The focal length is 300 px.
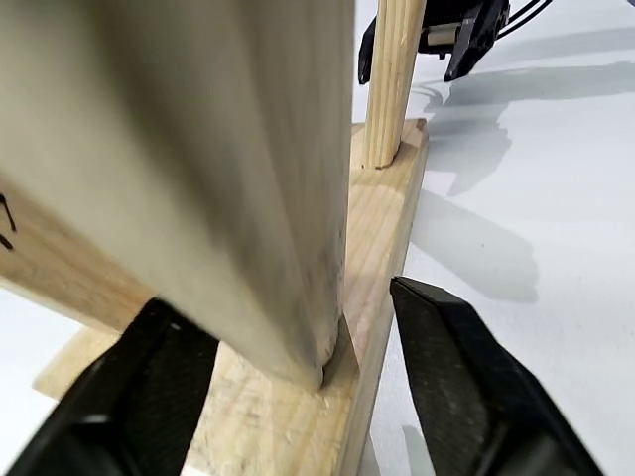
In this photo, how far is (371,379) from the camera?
0.12m

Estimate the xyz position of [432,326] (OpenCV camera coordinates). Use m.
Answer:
(0.027, 0.016, 0.071)

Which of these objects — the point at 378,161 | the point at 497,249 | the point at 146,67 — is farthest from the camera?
the point at 378,161

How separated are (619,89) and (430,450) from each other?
13.67 inches

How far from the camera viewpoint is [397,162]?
8.34 inches

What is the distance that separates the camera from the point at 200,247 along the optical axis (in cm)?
5.0

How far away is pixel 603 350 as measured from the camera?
0.12 meters

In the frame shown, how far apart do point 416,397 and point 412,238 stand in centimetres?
11.8

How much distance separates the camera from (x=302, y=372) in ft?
0.32

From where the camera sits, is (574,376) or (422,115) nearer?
(574,376)

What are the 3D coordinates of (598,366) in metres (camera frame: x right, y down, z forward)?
(0.105, 0.040, 0.112)

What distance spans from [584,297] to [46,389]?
0.26 metres

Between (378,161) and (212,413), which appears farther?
(378,161)

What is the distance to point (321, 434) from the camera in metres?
0.10

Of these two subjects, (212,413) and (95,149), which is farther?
(212,413)

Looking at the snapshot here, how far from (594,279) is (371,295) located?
10.1cm

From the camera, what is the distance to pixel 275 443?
100mm

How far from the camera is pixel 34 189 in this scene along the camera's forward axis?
2.10 inches

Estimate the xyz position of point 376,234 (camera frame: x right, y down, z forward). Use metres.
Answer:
(0.031, -0.014, 0.159)

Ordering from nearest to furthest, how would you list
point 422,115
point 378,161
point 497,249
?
point 497,249
point 378,161
point 422,115

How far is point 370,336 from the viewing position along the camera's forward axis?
0.12 metres

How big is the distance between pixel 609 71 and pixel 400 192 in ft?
0.91

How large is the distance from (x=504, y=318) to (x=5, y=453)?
0.25 m
